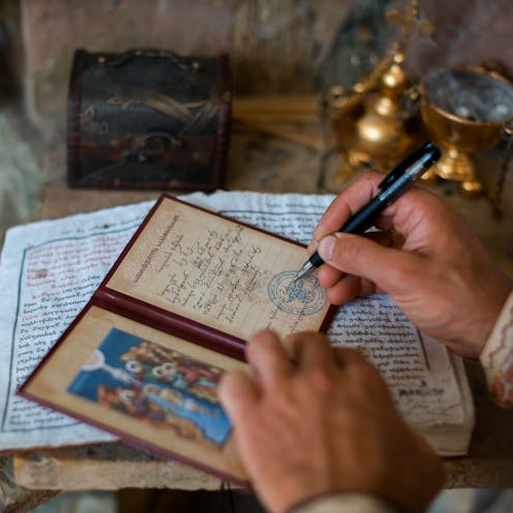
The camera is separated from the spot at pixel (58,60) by 108.9 centimetres.
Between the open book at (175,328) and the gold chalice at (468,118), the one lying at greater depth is the gold chalice.
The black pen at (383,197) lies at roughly 80.1 centimetres from the camera.
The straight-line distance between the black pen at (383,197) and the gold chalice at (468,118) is 23.0 centimetres.
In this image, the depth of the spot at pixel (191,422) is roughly 72.1 centimetres.
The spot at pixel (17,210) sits 124.1 centimetres from the camera.
